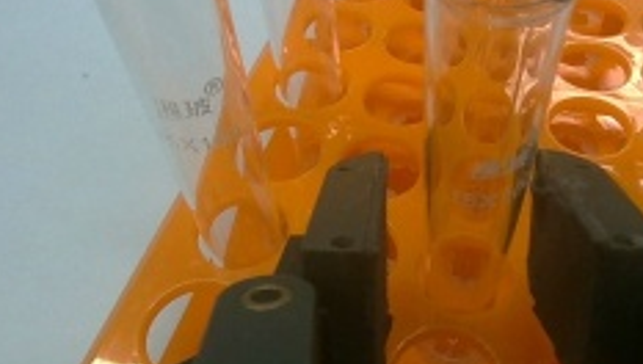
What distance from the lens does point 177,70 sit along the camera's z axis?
0.080 metres

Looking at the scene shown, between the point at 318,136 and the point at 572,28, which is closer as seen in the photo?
the point at 318,136

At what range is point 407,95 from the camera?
14.7cm

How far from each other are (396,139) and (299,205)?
0.029m

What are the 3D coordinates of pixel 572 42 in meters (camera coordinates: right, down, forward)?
(0.067, -0.037, 0.153)

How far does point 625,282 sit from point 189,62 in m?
0.061

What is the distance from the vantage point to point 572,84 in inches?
5.76

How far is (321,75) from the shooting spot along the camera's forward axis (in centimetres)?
14.4

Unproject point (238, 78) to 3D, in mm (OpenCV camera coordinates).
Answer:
(-11, -14, 87)

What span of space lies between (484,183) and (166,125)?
45 millimetres

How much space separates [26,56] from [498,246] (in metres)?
0.221

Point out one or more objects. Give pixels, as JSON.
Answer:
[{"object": "upright glass tube", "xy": [492, 86]}]

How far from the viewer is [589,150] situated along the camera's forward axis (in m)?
0.132

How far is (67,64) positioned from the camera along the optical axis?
246mm

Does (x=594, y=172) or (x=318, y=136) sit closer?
(x=594, y=172)

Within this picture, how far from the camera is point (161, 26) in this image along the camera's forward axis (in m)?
0.075

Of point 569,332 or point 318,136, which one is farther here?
point 318,136

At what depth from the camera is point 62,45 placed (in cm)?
25.4
